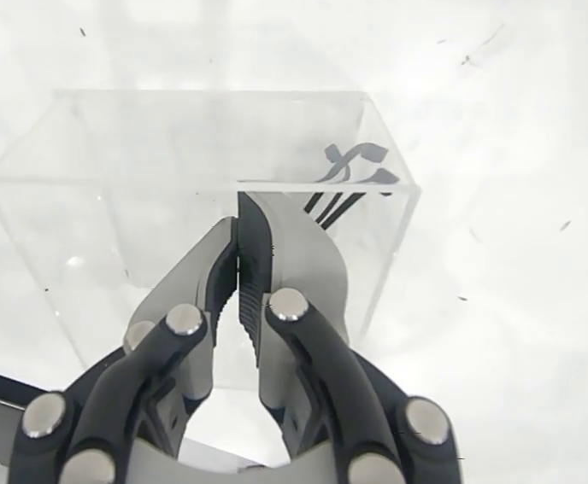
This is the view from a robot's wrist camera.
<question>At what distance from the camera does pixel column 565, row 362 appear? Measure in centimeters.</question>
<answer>21.3cm</answer>
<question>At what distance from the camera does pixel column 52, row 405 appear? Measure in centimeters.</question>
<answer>6.7cm</answer>
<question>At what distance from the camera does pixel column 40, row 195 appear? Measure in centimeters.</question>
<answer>12.3cm</answer>
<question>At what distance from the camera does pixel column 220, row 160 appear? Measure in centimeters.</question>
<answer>11.9cm</answer>
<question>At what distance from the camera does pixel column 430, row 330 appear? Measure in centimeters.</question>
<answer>19.1cm</answer>
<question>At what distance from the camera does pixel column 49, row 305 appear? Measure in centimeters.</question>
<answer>16.8cm</answer>
